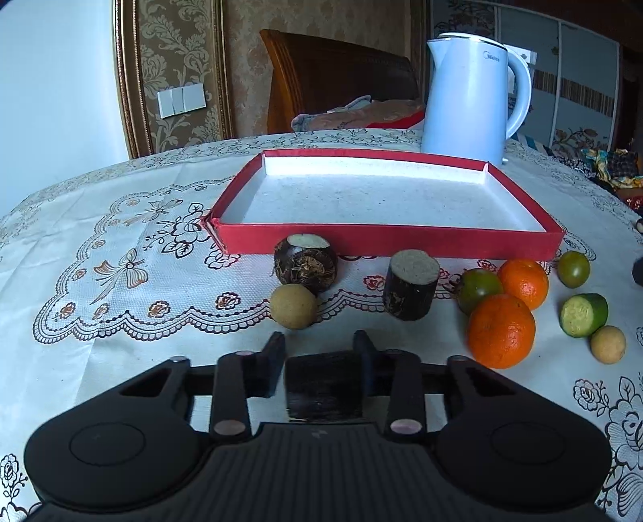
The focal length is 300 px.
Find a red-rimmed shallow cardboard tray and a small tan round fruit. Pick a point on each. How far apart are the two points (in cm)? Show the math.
Red-rimmed shallow cardboard tray: pixel (371, 202), depth ~ 31.7 cm
Small tan round fruit: pixel (293, 303), depth ~ 17.2 cm
Gap across the image ~ 11.6 cm
Depth gap = 31.7 - 17.2 = 14.5 cm
Total distance = sqrt(gap across the image**2 + depth gap**2) = sqrt(11.6**2 + 14.5**2) = 18.6 cm
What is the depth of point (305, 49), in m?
1.102
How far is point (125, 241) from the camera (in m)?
0.269
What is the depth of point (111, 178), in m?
0.453
